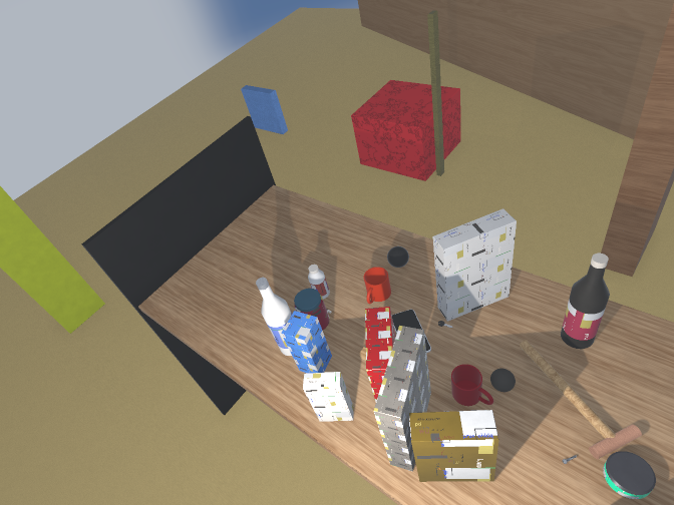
the box at 403,395/the jar at 312,306 farther from lens: jar
range to the mug at 468,381 (cm): 120.6
point-to-point distance the mug at 468,381–the box at 403,395 (cm): 36.4
pixel 316,409 depth (from camera) (cm): 115.5
camera-to-pixel 385,308 distance (cm): 116.6
pixel 392,462 distance from viewpoint (cm): 108.4
pixel 273,200 distance from viewpoint (cm): 190.9
